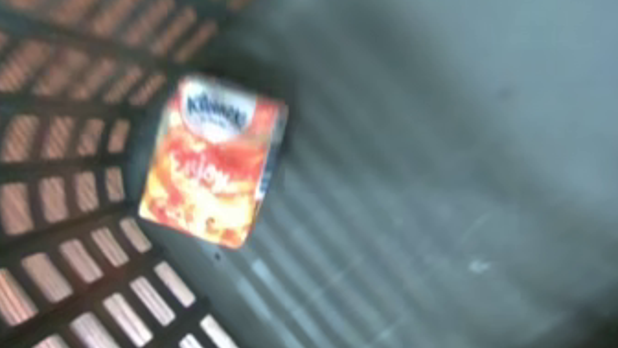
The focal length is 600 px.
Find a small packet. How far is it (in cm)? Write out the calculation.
Pixel: (221, 126)
Endpoints: (187, 232), (236, 87)
Size in the image = sqrt((236 - 187)^2 + (232 - 87)^2) = 153 px
Real size ≈ 7.5 cm
Depth = focal length * real size / size in the image = 600 * 7.5 / 153 = 29.4 cm
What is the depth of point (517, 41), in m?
0.28
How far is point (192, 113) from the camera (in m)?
0.29
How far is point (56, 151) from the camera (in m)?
0.26
